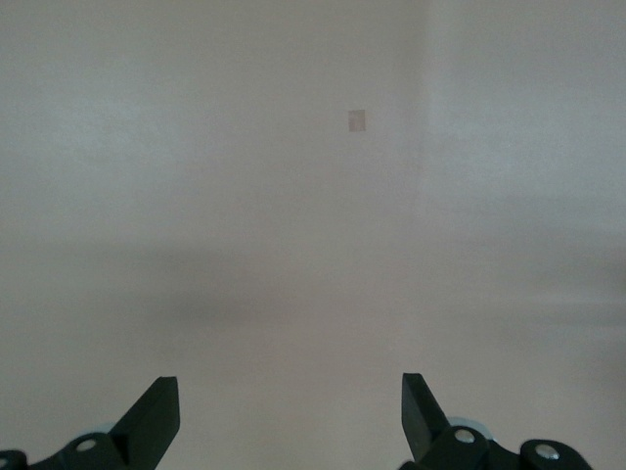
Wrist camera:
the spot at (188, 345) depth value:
58.6 cm
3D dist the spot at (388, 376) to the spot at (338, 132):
37.2 cm
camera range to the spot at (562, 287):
55.3 cm
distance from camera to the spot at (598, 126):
51.9 cm
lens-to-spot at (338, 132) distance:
53.2 cm
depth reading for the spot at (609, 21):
49.9 cm
